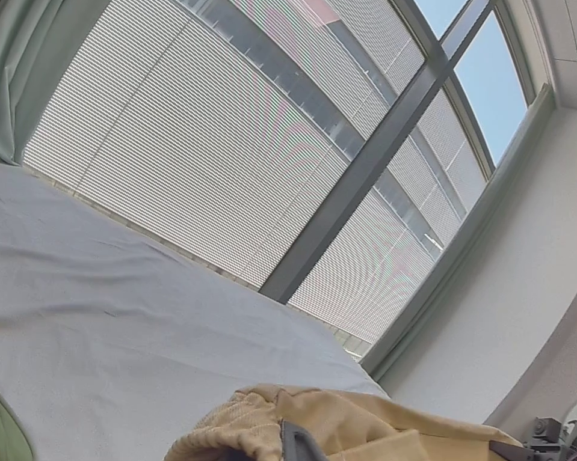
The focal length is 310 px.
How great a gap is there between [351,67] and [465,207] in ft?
4.468

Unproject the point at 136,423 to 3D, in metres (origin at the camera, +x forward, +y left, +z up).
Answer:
(0.342, 0.204, -0.258)

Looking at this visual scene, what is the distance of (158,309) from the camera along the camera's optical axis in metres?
0.674

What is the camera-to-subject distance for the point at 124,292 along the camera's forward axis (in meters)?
0.632

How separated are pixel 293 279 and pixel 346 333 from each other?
0.669 meters

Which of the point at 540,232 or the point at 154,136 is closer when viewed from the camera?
the point at 154,136

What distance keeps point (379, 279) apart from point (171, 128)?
1.454m

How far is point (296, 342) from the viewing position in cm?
111.7

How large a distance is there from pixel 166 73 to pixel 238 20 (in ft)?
1.170

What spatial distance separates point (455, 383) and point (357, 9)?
2208 mm

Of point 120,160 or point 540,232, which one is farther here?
point 540,232

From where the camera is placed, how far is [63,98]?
0.866m

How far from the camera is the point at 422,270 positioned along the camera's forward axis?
2.112m

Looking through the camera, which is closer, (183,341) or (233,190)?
(183,341)

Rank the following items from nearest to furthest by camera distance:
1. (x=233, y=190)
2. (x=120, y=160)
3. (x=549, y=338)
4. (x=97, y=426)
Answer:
(x=97, y=426) < (x=120, y=160) < (x=233, y=190) < (x=549, y=338)

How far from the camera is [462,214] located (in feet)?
7.089

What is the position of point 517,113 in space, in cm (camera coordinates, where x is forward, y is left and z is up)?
(220.0, -188.9, 100.3)

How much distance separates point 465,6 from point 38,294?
2.555m

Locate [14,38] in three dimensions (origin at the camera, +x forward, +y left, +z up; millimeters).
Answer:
(619, 756, 574)

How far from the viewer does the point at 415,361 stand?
1.971 m

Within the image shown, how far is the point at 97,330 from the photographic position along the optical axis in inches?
17.95

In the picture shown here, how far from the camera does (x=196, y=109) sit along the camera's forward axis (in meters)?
1.144

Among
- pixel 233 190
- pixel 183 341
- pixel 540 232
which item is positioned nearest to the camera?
pixel 183 341
